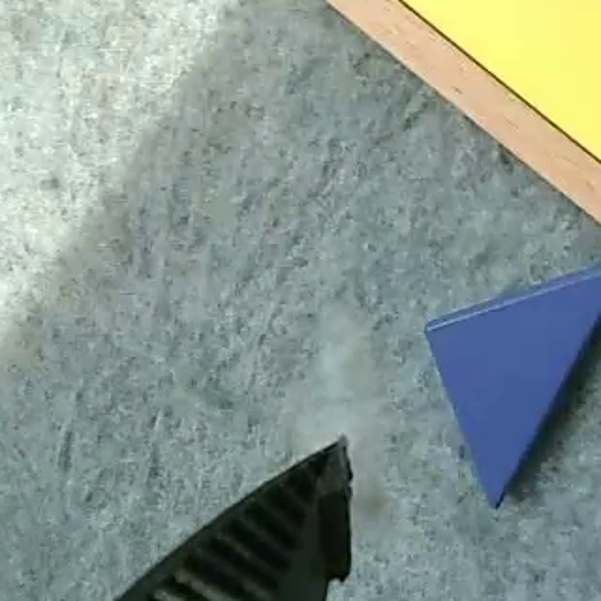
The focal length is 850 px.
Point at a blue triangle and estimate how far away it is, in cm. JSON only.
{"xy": [504, 352], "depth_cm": 18.8}
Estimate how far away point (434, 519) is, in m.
0.211
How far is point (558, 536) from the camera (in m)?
0.204
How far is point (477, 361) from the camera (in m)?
0.190
